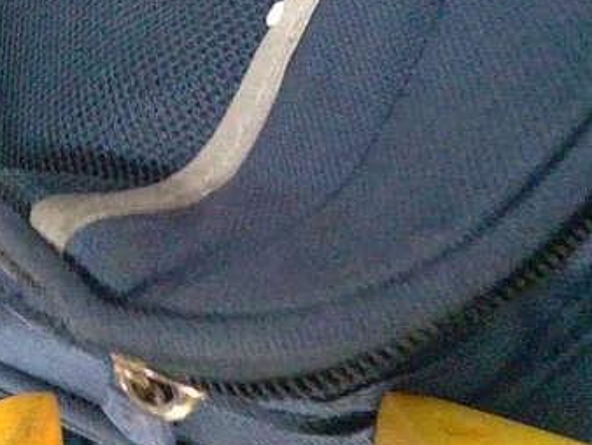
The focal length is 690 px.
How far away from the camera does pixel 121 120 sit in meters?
0.121

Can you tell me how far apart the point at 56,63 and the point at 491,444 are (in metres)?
0.103

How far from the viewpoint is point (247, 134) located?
0.109 meters

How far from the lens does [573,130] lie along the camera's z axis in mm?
83

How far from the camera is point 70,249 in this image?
91mm

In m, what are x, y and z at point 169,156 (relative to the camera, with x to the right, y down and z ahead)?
(-0.021, -0.011, 0.114)

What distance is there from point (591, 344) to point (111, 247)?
64 mm

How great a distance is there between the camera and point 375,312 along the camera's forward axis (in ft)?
0.263

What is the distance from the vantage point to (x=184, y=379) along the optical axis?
0.084 meters

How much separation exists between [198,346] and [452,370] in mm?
34

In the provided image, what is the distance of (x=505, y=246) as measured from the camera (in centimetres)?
8.1

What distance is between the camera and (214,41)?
119mm

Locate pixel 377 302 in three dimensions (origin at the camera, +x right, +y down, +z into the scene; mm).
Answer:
(9, 9, 81)

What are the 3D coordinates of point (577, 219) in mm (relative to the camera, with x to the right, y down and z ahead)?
(33, 0, 85)

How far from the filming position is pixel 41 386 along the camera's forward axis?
134 millimetres
